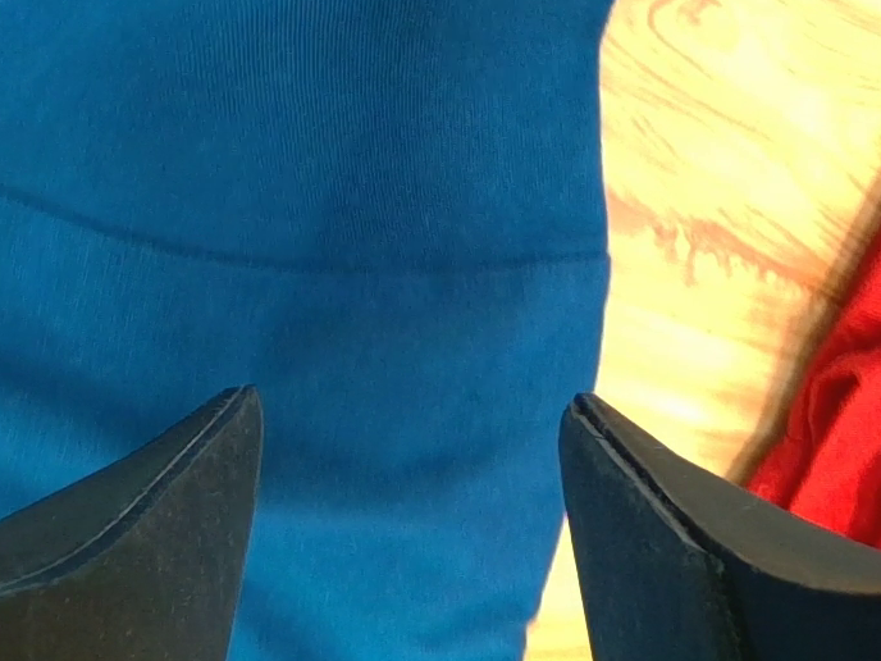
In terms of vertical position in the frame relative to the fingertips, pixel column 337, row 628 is further down.
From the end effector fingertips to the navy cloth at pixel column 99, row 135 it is 2.8 inches.
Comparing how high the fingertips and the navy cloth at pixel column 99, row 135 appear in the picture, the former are lower.
